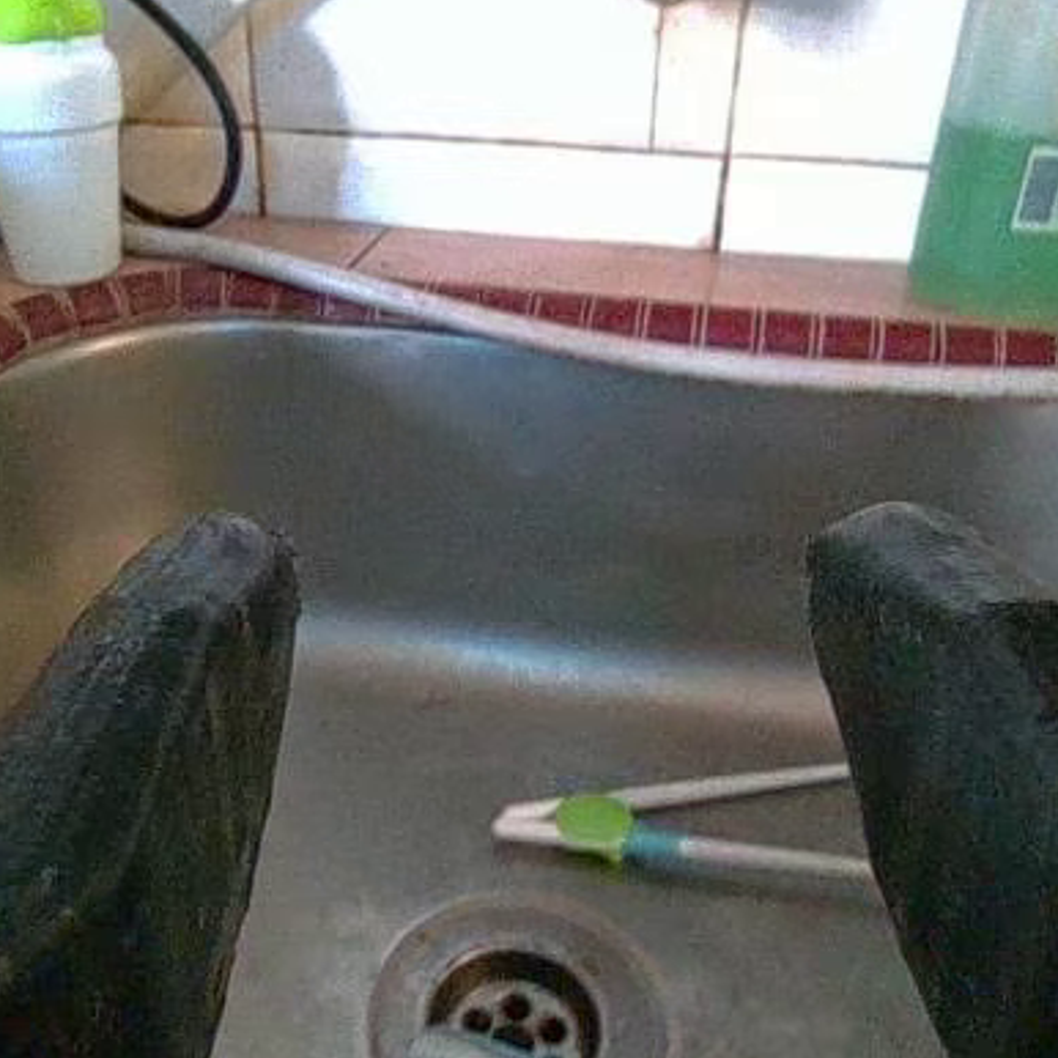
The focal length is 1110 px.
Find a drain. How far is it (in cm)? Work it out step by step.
Pixel: (527, 971)
Edges: (371, 1022), (661, 1022)
Size in pixels = 661 - 371 = 290 px
Physical size ≈ 8.6 cm
Depth = focal length × physical size / size in pixels = 1110 × 8.6 / 290 = 32.9 cm
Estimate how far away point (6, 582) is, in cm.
36.4
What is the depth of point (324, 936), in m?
0.35
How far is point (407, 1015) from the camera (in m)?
0.33
